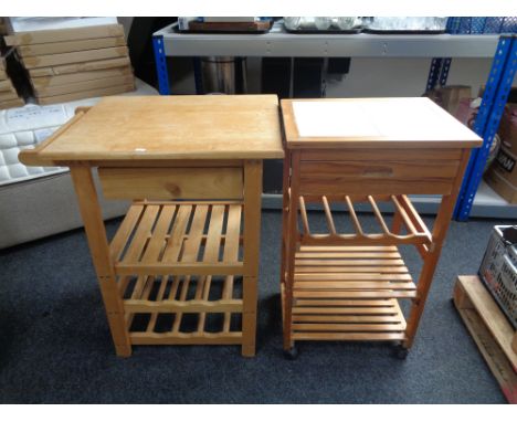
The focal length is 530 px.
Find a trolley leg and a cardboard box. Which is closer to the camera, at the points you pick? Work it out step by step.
Trolley leg: at (291, 252), depth ≈ 195.2 cm
Cardboard box: at (64, 34), depth ≈ 277.3 cm
Comparison: 195.2 < 277.3
Closer: trolley leg
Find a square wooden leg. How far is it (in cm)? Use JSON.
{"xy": [101, 256], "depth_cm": 192.1}
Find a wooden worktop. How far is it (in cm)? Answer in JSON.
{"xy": [168, 130], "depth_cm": 179.6}
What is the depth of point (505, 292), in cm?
223.2
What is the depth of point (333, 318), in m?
2.22
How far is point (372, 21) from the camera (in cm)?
265.5
